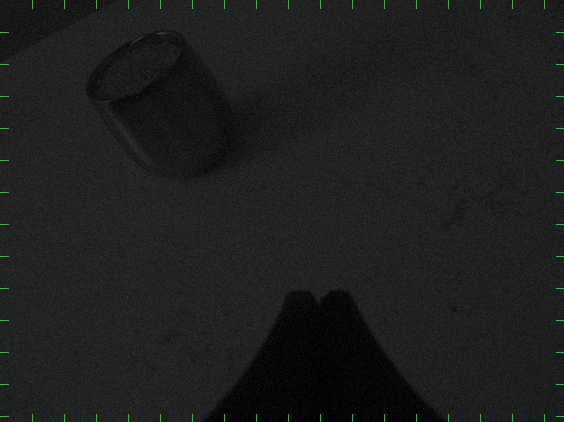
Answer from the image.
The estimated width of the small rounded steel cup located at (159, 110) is 2.7 inches.
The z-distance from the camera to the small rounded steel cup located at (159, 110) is 13.6 inches.
